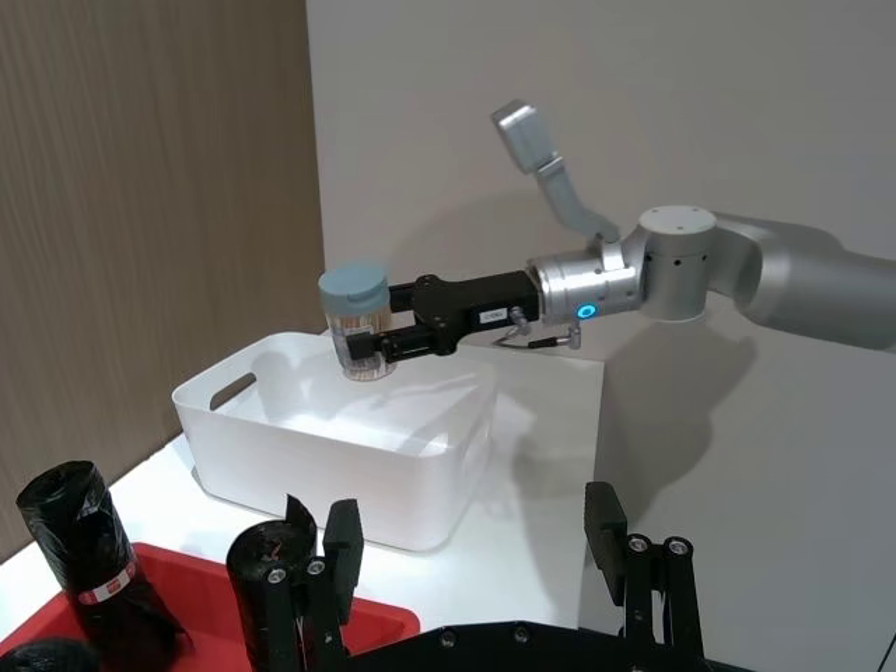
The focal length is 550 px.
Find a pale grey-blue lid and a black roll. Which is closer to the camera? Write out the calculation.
Pale grey-blue lid: pixel (356, 287), depth ≈ 40.0 cm
Black roll: pixel (66, 507), depth ≈ 31.9 cm
Compare the depths: 31.9 < 40.0
Answer: black roll
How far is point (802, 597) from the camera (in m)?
0.954
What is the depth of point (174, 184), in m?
0.621
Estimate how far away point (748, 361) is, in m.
0.841
